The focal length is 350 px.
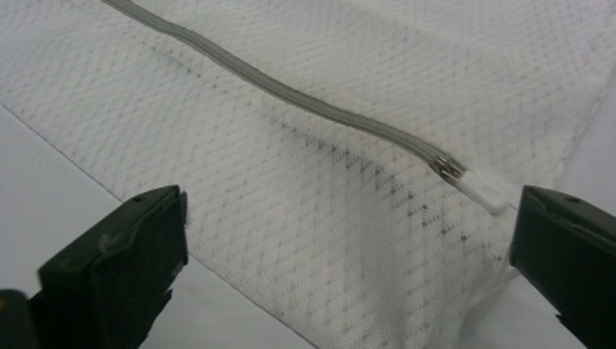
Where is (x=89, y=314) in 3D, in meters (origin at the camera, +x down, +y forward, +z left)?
(0.024, 0.061, 0.038)

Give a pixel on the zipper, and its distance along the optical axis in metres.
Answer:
(299, 94), 0.184 metres

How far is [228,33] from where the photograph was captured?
0.215 metres

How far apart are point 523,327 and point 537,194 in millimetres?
75

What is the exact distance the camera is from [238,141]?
175 millimetres

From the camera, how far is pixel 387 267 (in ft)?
0.452

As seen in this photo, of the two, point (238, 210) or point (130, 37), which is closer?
point (238, 210)

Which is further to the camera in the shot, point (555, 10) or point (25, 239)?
point (555, 10)

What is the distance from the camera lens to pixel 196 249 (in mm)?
148

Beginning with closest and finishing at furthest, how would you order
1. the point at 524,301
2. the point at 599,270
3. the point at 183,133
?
the point at 599,270
the point at 524,301
the point at 183,133

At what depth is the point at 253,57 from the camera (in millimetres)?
204

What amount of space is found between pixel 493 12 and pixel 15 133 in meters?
0.276

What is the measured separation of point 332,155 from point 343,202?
0.024 meters

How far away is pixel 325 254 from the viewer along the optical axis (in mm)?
144

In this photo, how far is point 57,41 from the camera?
0.217 meters

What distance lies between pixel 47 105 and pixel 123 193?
76 millimetres

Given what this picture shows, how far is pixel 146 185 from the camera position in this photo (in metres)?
0.165

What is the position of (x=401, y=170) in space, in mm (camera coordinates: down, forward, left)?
(-2, 154, -41)
